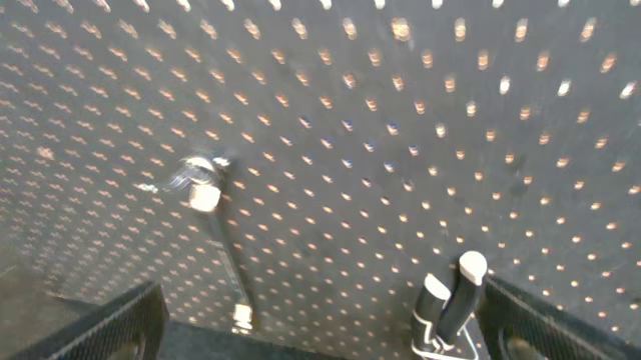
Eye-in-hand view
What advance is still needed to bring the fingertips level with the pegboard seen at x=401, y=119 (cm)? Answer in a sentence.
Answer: The gripper's remaining advance to be level with the pegboard seen at x=401, y=119 is 10.8 centimetres.
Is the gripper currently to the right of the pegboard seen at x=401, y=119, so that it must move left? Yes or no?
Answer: no
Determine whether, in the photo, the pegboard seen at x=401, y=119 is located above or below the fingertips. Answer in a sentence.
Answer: The pegboard seen at x=401, y=119 appears above the fingertips in the photo.
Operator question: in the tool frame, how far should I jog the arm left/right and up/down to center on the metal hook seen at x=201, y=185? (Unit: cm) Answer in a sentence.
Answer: The sideways and vertical offset from the gripper's axis to the metal hook seen at x=201, y=185 is 8.0 centimetres to the left and 2.2 centimetres down.
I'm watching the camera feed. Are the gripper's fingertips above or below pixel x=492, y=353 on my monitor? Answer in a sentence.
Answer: The gripper's fingertips appear above pixel x=492, y=353 in the shot.
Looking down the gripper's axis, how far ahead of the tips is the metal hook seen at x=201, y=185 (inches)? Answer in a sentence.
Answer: The gripper's remaining advance to be level with the metal hook seen at x=201, y=185 is 4.4 inches.
